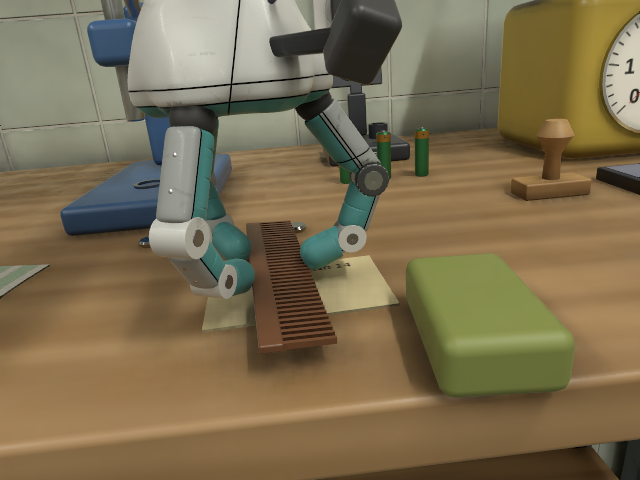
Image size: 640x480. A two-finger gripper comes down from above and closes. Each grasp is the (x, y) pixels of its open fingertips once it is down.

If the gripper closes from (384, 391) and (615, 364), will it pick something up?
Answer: Yes

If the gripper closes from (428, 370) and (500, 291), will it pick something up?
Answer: No

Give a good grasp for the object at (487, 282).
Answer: [[389, 349], [578, 347]]

